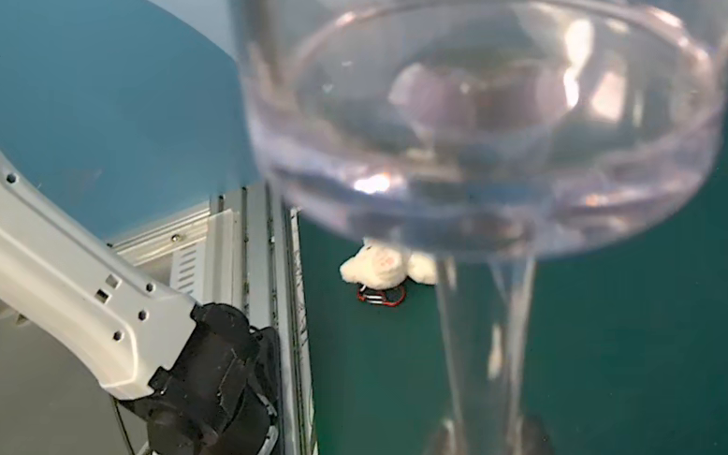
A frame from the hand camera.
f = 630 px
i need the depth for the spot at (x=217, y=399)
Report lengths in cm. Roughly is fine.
53cm

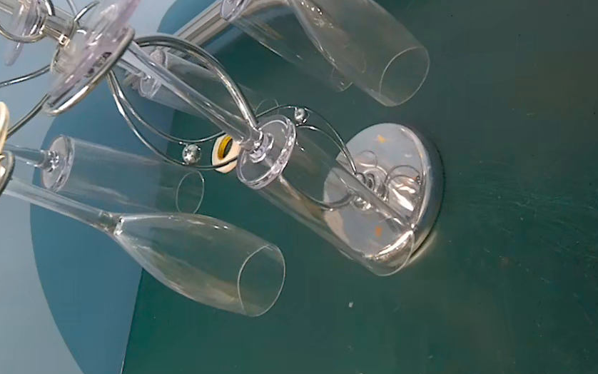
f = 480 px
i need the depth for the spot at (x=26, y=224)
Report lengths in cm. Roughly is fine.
82cm

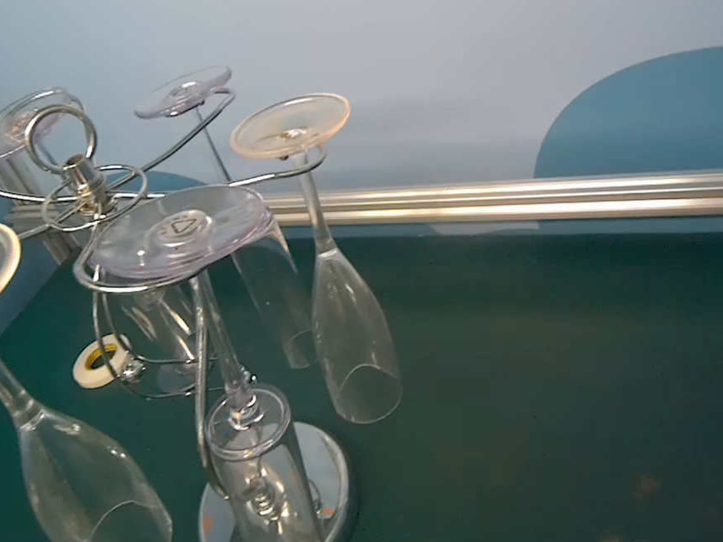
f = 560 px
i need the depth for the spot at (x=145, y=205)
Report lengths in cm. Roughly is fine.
25cm

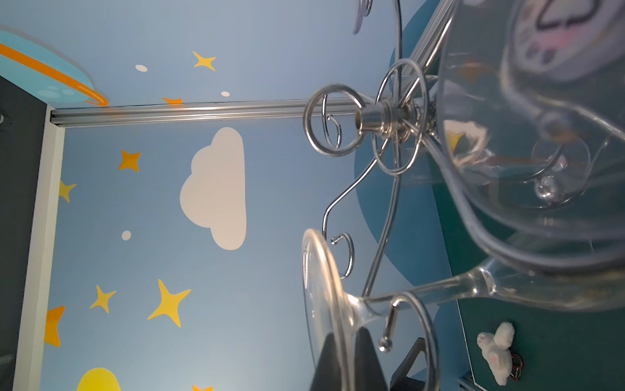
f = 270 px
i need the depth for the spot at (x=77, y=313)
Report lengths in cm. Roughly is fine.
67cm

